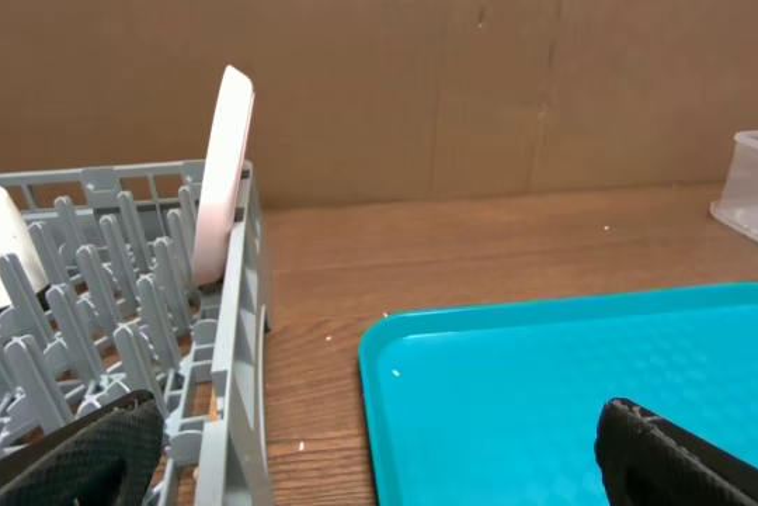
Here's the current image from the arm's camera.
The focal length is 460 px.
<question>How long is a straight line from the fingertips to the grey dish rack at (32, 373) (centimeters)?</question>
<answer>23.4 cm</answer>
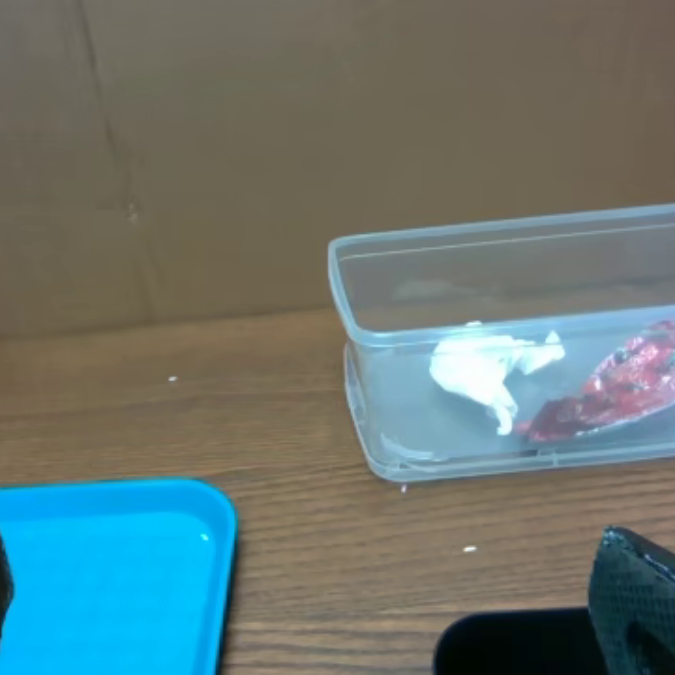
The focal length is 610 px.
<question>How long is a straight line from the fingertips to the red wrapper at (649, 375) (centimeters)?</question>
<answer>35.0 cm</answer>
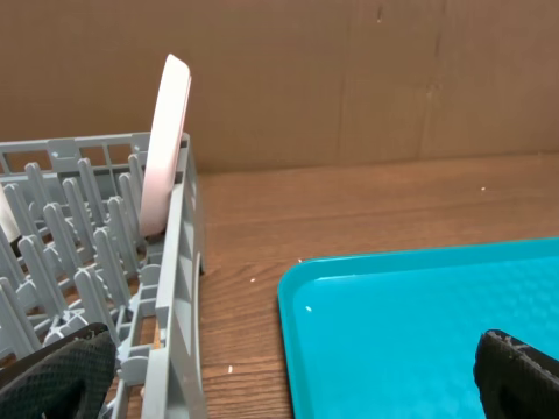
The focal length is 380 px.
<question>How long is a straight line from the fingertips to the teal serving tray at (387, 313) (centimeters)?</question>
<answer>26.2 cm</answer>
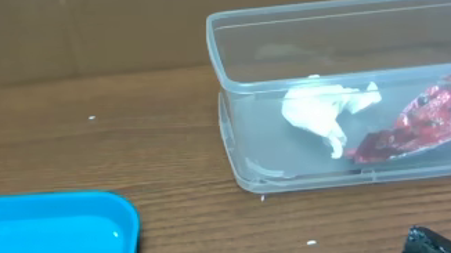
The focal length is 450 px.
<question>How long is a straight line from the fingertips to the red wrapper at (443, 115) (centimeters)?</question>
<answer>33.2 cm</answer>
